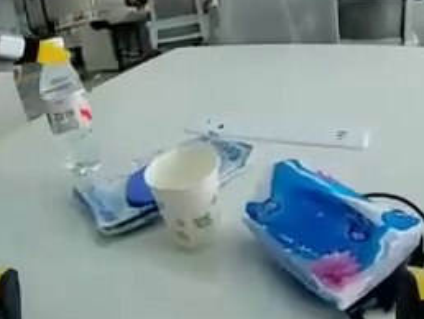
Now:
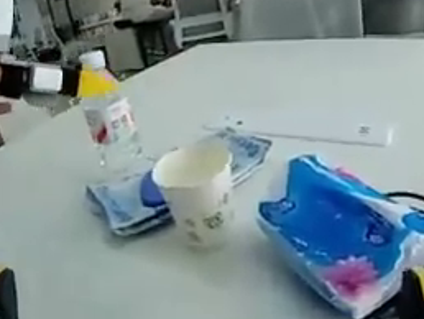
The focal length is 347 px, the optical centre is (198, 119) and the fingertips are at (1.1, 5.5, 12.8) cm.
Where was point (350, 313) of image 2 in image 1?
[336, 303]
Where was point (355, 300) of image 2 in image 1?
[340, 291]
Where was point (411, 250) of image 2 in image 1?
[390, 245]
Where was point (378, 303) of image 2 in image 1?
[361, 294]
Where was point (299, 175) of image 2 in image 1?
[283, 177]
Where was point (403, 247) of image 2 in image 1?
[382, 242]
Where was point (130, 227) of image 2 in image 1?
[116, 227]
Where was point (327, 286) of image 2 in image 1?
[314, 280]
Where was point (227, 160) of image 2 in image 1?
[216, 163]
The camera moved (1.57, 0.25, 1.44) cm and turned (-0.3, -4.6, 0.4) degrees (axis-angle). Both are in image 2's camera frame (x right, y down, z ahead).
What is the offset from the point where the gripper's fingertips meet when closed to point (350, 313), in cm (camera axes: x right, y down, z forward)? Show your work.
In image 1: (336, 303)
Lens distortion: too large to triangulate
Estimated depth ≈ 19.2 cm
Right of the camera ≈ 10.4 cm
Down from the camera ≈ 13.2 cm
Offset = (right, down, depth) - fingertips = (10.4, 13.2, 19.2) - (1.1, 5.5, 12.8) = (9.3, 7.7, 6.4) cm
Between the fingers? no
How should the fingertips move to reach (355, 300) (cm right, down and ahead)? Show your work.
In image 1: (340, 291)
Lens distortion: too large to triangulate
Estimated depth ≈ 19.3 cm
Right of the camera ≈ 10.6 cm
Down from the camera ≈ 12.2 cm
Offset = (right, down, depth) - fingertips = (10.6, 12.2, 19.3) - (1.1, 5.5, 12.8) = (9.5, 6.7, 6.5) cm
Between the fingers? no
